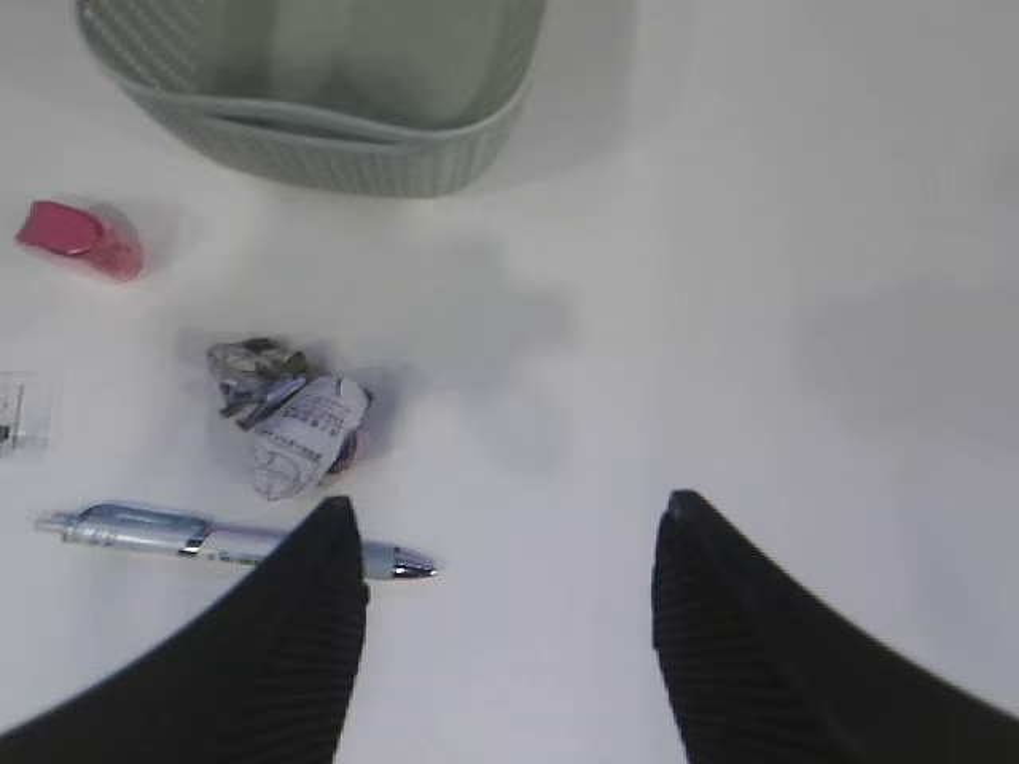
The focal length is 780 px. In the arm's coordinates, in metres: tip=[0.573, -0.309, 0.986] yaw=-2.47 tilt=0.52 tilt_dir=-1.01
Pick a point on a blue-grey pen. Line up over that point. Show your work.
Blue-grey pen: at (115, 524)
Going straight down, the gripper lands at: (464, 460)
Gap right in the image ≈ -0.131 m
Gap up in the image ≈ -0.021 m
Image right, in the arm's axes = (cos(yaw), sin(yaw)) = (cos(-2.47), sin(-2.47)) = (-0.783, -0.622)
Image up, in the arm's axes = (-sin(yaw), cos(yaw)) = (0.622, -0.783)
Move = gap right × image right + gap up × image up = -0.131 × (-0.783, -0.622) + (-0.021) × (0.622, -0.783) = (0.090, 0.098) m
Target = tip + move = (0.573, -0.309) + (0.090, 0.098) = (0.663, -0.211) m
Distance to move = √(0.090² + 0.098²) = 0.133 m
Lined up before the move (within 0.02 m)? 0.133 ≥ 0.02, so no
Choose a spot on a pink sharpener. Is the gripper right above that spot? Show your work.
Pink sharpener: at (69, 231)
Going straight down, the gripper lands at: (464, 460)
Gap right in the image ≈ -0.145 m
Gap up in the image ≈ 0.086 m
Image right, in the arm's axes = (cos(yaw), sin(yaw)) = (cos(-2.47), sin(-2.47)) = (-0.783, -0.622)
Image up, in the arm's axes = (-sin(yaw), cos(yaw)) = (0.622, -0.783)
Move = gap right × image right + gap up × image up = -0.145 × (-0.783, -0.622) + 0.086 × (0.622, -0.783) = (0.167, 0.023) m
Target = tip + move = (0.573, -0.309) + (0.167, 0.023) = (0.740, -0.286) m
Distance to move = √(0.167² + 0.023²) = 0.169 m
Lined up (within 0.02 m)? 0.169 ≥ 0.02, so no
